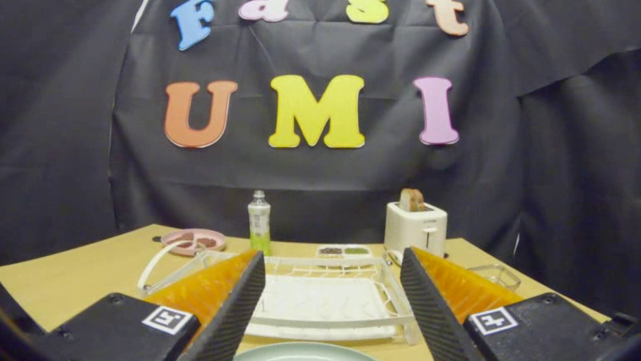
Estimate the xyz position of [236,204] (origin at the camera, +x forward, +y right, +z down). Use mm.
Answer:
(959, -304, 104)

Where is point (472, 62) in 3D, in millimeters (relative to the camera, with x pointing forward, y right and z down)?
(902, 633, -546)

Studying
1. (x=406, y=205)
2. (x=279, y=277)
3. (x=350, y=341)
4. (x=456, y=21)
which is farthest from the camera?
(x=456, y=21)

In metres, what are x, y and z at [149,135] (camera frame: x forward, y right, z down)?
(0.932, -0.696, -0.183)

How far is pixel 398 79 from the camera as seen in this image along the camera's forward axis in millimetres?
941

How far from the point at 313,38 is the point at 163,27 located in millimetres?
748

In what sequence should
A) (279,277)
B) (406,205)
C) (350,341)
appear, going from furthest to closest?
(406,205) → (279,277) → (350,341)

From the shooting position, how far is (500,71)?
35.57 inches

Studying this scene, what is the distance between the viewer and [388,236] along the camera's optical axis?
788 millimetres

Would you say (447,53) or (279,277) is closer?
(279,277)

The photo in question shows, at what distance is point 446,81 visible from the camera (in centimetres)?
93.6

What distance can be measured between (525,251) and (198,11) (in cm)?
187.3

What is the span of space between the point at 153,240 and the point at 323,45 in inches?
39.89

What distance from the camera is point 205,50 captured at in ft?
3.034

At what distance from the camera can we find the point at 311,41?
0.927 meters

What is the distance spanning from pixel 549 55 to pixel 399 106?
67.0 cm

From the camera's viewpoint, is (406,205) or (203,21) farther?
(203,21)

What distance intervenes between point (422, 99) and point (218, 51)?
2.789 feet

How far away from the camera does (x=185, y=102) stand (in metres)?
0.938

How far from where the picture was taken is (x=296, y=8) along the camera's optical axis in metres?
0.914

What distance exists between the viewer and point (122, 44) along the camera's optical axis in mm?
838

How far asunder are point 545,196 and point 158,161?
1.513 meters
